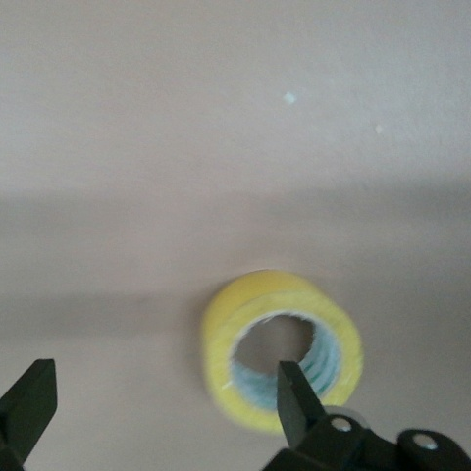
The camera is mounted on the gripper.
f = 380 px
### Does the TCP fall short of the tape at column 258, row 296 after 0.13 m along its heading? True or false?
False

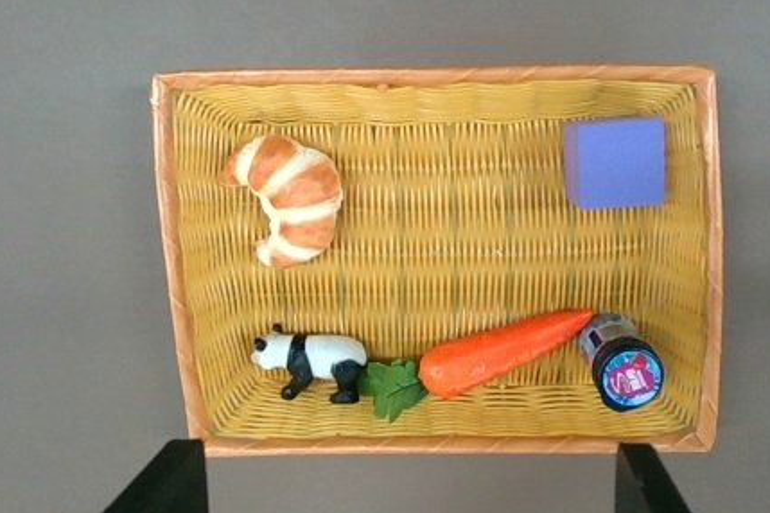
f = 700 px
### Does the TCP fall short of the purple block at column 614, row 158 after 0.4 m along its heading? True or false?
False

